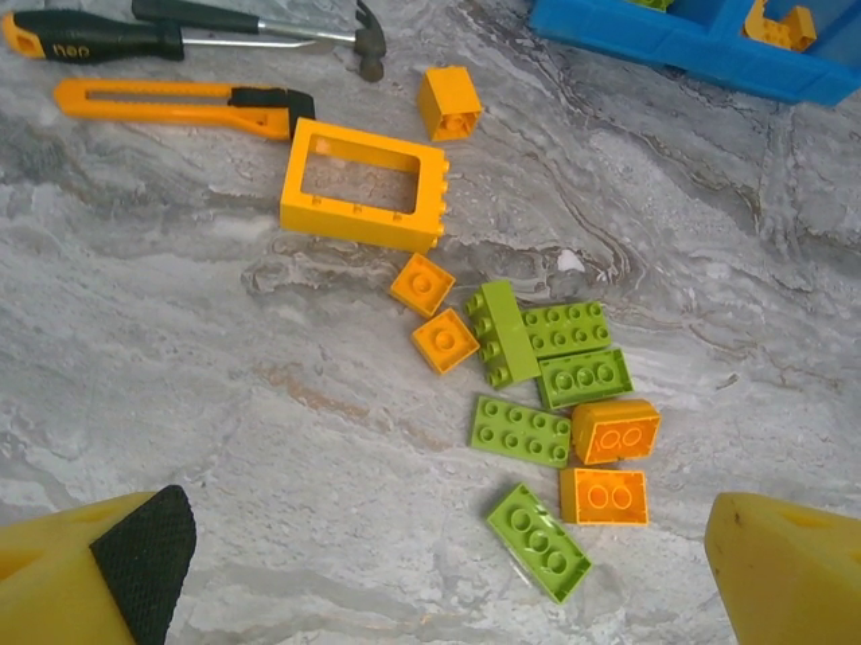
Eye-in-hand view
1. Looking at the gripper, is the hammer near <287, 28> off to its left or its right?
I'd say left.
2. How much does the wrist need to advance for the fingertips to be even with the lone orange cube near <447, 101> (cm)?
Roughly 32.8 cm ahead of the tips.
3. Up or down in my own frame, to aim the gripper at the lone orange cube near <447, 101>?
It's up.
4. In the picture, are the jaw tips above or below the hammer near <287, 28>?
In the picture, the jaw tips are below the hammer near <287, 28>.
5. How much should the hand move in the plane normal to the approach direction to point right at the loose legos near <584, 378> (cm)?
Move 9.4 cm to the right and 11.3 cm down.
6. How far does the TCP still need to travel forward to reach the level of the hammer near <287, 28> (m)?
Looks like 0.360 m.
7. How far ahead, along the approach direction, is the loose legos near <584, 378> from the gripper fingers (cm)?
About 23.4 cm along the axis.
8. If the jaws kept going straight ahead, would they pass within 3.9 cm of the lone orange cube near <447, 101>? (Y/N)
N.
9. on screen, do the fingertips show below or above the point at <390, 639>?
The fingertips appear above the point at <390, 639> in the image.
